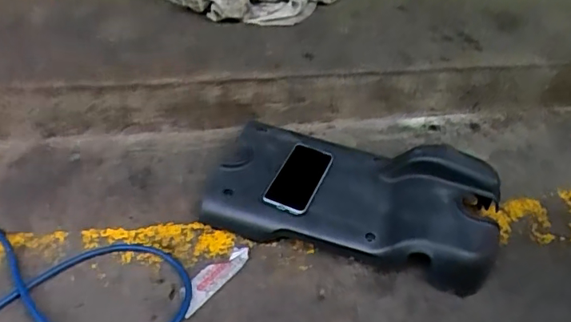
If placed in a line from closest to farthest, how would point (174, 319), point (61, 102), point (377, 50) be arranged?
point (174, 319) → point (61, 102) → point (377, 50)

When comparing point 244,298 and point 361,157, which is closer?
point 244,298

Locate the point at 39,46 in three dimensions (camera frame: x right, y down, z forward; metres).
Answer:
(-0.454, -0.210, 0.936)

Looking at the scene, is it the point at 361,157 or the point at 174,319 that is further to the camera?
the point at 361,157

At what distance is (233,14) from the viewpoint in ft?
3.375

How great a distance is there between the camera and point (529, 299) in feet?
2.628

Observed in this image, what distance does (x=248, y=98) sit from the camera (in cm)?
96.5

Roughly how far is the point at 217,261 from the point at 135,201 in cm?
19.8

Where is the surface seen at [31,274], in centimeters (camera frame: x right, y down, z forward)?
(-37.5, 16.7, 74.9)

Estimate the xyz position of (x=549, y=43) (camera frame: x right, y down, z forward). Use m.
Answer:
(0.548, -0.244, 1.054)

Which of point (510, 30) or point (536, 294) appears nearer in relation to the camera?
point (536, 294)

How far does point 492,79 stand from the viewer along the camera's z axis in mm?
1033

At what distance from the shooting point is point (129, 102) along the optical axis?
93.2 centimetres

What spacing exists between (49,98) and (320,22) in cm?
54.1

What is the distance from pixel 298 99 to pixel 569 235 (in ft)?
1.821

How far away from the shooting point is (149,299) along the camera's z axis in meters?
0.754

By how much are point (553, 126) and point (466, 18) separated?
0.303m

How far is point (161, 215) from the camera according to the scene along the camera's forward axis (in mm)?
869

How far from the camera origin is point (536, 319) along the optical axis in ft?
2.550

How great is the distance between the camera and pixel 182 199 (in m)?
0.897

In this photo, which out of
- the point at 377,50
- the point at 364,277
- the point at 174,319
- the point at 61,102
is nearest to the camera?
the point at 174,319

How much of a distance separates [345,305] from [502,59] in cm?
59.3

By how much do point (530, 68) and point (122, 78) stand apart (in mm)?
793
